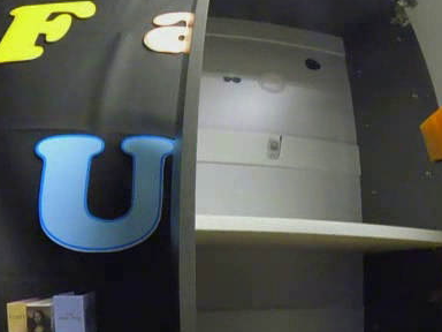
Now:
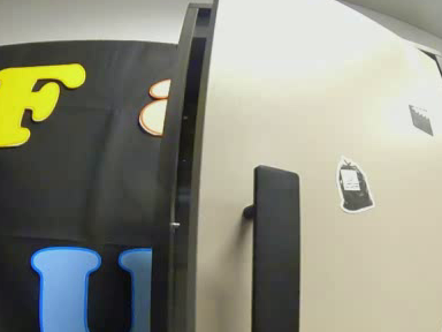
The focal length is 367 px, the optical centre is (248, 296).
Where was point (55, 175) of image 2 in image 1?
[64, 82]
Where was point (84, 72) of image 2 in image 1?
[94, 6]
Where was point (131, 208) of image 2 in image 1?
[138, 103]
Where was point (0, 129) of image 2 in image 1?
[15, 48]
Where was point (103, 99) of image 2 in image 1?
[111, 25]
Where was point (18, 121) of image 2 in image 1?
[33, 42]
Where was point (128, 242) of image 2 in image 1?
[131, 131]
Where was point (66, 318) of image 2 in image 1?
[66, 200]
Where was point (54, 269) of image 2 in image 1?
[58, 154]
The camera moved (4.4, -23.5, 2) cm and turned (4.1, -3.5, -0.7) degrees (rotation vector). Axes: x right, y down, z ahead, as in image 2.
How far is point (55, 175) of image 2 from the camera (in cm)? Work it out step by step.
Same point in image 1: (64, 82)
Lens distortion: too large to triangulate
Depth ≈ 71.0 cm
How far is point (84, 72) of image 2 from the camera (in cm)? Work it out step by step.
Same point in image 1: (94, 6)
Lens distortion: too large to triangulate
Depth ≈ 76.3 cm
